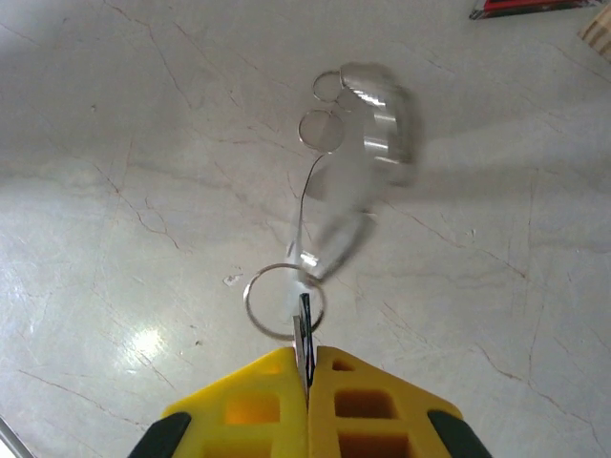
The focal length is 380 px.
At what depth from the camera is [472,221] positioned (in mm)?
205

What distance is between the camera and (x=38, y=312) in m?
0.23

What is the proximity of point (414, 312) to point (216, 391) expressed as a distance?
0.16 m

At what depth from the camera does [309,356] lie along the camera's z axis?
0.08 m

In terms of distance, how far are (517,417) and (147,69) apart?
290mm

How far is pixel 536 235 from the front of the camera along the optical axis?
201 mm

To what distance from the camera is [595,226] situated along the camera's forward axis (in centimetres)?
19.8

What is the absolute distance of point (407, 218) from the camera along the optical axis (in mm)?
208

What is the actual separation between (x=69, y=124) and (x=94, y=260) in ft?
0.28

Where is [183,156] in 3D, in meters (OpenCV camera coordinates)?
(-0.070, -0.044, 0.223)

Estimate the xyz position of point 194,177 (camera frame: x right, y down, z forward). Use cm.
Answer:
(-6.3, -3.1, 22.2)

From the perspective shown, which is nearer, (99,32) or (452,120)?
(452,120)

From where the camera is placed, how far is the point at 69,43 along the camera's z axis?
0.23 m

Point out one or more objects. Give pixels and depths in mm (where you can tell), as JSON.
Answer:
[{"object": "keys", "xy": [247, 303], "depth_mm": 216}, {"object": "small split ring", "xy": [284, 301]}, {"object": "keyring", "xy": [368, 143]}]

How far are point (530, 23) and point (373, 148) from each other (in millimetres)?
110

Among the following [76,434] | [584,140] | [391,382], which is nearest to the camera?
[391,382]

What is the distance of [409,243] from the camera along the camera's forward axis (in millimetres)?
208

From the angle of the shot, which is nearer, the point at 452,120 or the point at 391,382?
the point at 391,382
